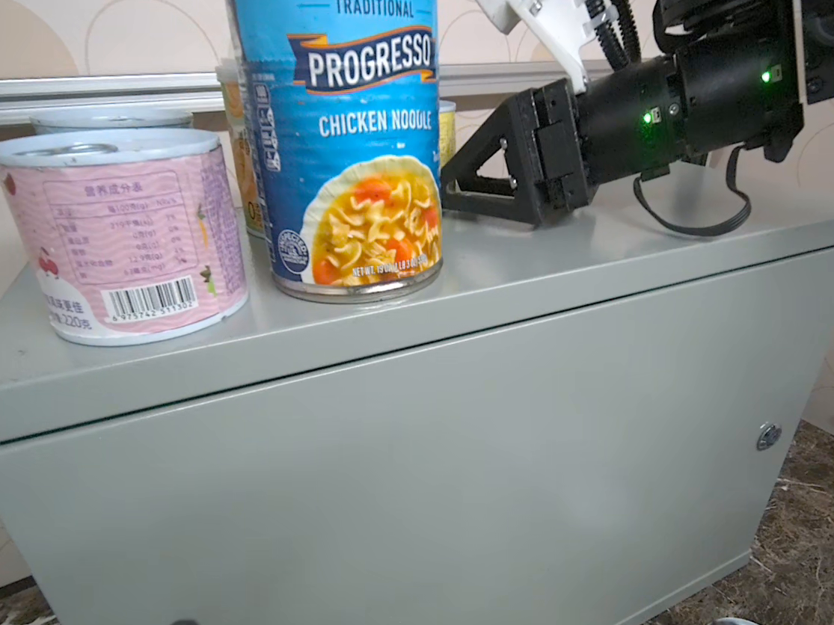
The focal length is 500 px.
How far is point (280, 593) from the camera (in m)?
0.258
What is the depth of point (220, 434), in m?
0.207
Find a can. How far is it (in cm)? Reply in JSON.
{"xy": [333, 30], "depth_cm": 17.2}
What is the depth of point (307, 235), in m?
0.204
